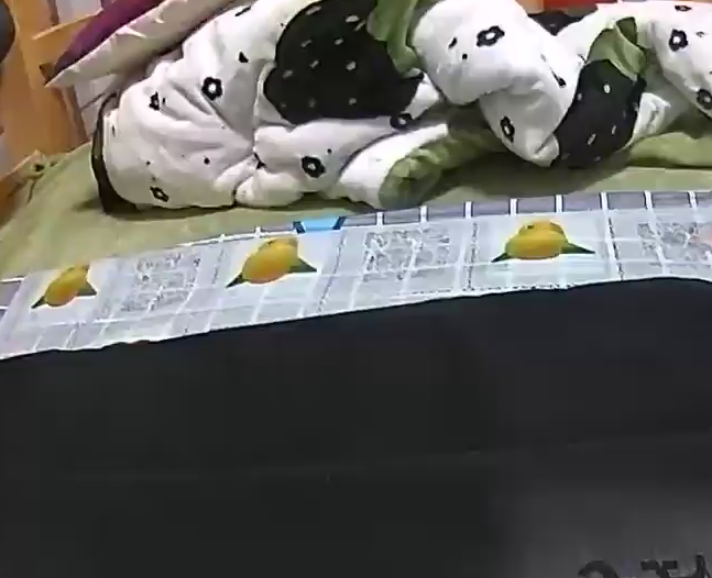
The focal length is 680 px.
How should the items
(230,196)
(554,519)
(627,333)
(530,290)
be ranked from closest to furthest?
(554,519) < (627,333) < (530,290) < (230,196)

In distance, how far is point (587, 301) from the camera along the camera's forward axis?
47.9cm

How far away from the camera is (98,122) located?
85.8 cm

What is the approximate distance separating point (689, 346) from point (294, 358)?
28.2 centimetres

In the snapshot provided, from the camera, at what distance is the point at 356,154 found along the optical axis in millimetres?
700

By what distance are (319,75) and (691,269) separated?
0.412 meters

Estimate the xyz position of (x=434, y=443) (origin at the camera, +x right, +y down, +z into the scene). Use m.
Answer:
(0.046, 0.093, 0.400)

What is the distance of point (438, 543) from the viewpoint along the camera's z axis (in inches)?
12.30

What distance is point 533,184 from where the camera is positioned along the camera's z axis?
0.670 meters

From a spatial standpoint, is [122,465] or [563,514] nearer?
[563,514]

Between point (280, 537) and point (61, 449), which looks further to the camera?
point (61, 449)

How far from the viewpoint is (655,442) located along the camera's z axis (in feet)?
1.090

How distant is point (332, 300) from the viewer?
22.45 inches

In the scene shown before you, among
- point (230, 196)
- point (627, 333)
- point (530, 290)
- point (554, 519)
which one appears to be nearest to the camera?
point (554, 519)

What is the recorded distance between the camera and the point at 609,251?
1.799ft

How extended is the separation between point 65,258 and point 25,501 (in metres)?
0.454

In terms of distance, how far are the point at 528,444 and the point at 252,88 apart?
52.3cm

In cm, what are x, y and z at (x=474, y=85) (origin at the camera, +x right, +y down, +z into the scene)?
(10.4, -19.9, 63.2)

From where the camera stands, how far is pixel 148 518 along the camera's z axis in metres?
0.372

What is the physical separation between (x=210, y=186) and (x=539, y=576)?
61.4cm

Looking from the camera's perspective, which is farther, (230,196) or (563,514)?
(230,196)

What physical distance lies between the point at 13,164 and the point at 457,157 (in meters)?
0.864

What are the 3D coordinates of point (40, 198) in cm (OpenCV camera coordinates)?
(-53.2, -16.9, 104.0)
